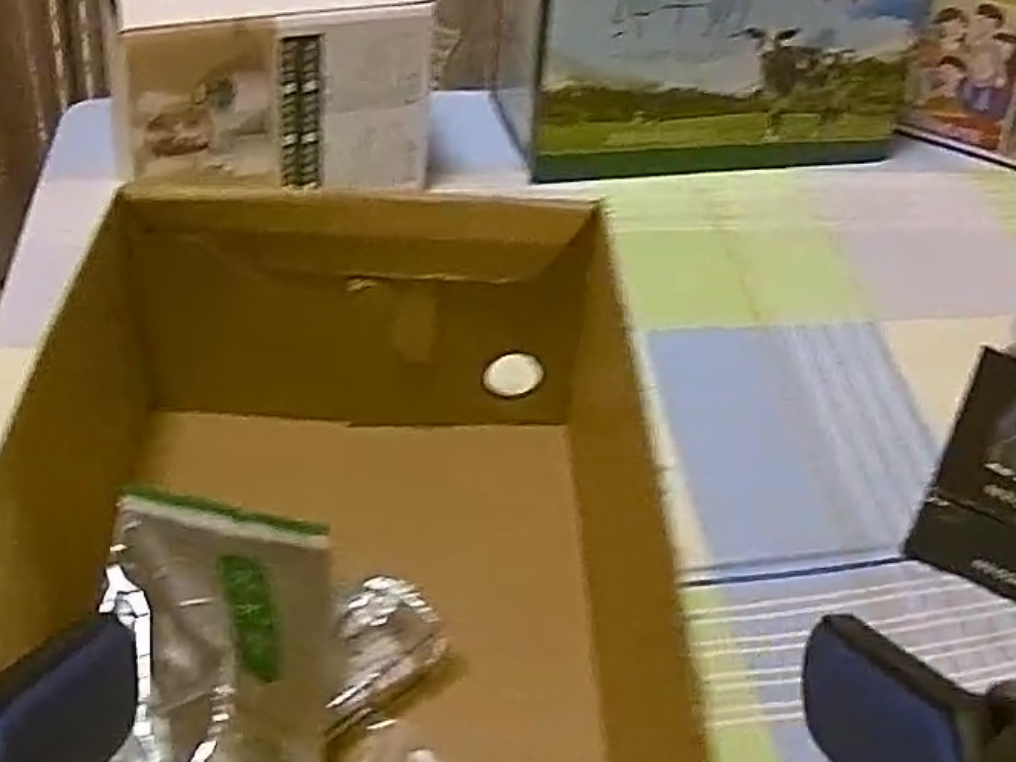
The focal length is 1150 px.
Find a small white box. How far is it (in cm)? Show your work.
Pixel: (276, 60)
Opposite edges: (106, 59), (432, 59)
Span in pixels = 432 - 106 = 326 px
Physical span ~ 18.9 cm
Depth = focal length * physical span / span in pixels = 1150 * 18.9 / 326 = 66.7 cm
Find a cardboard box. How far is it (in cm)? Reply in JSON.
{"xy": [701, 5], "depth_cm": 68.1}
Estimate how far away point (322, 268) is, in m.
0.498
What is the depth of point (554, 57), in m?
0.681
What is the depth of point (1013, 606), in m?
0.484
